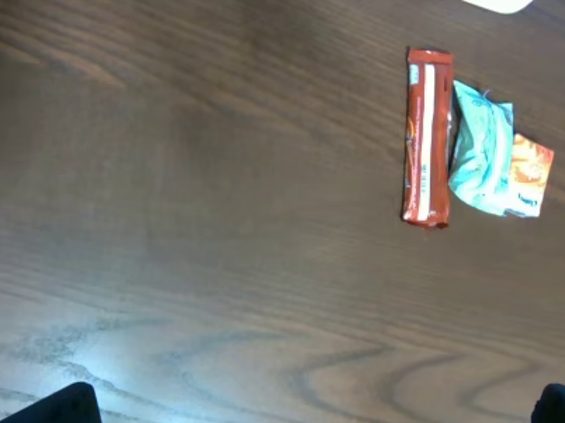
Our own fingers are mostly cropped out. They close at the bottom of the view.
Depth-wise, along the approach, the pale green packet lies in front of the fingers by 370 mm.
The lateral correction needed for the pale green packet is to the right.
